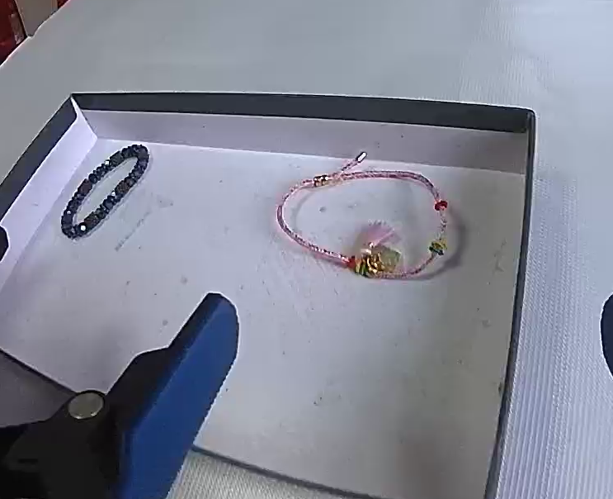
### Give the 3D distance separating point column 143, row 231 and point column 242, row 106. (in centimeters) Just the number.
8.8

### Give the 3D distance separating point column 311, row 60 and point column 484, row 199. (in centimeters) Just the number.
17.2

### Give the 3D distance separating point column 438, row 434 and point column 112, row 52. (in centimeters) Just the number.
42.1

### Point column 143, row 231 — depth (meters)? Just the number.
0.274

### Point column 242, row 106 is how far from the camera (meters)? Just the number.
0.265

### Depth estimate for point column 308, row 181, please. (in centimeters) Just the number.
26.3

